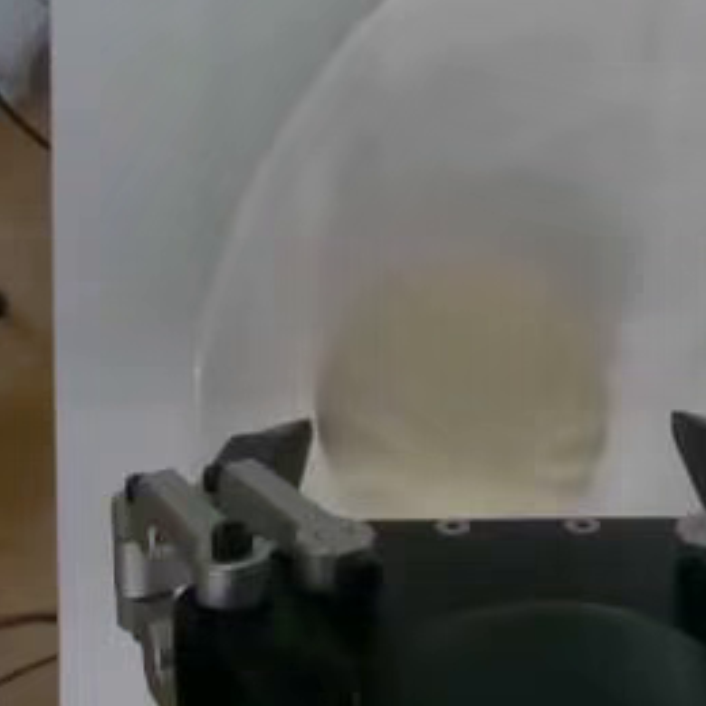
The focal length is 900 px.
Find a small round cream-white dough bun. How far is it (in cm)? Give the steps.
Location: (462, 381)
Endpoints: (316, 386), (606, 386)
Size in pixels = 606 - 316 = 290 px
Real size ~ 8.0 cm
Distance = focal length * real size / size in pixels = 900 * 8.0 / 290 = 24.8 cm
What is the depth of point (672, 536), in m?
0.160
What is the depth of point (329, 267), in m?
0.236
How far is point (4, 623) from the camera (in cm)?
103.7
